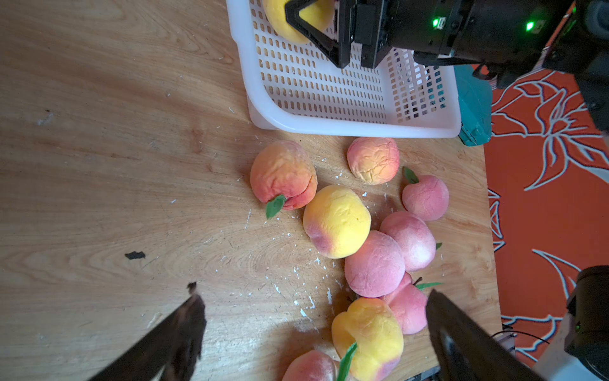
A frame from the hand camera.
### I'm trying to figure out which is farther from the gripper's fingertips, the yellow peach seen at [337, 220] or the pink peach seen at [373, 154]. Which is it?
pink peach

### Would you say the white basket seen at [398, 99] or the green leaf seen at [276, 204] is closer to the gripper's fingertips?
green leaf

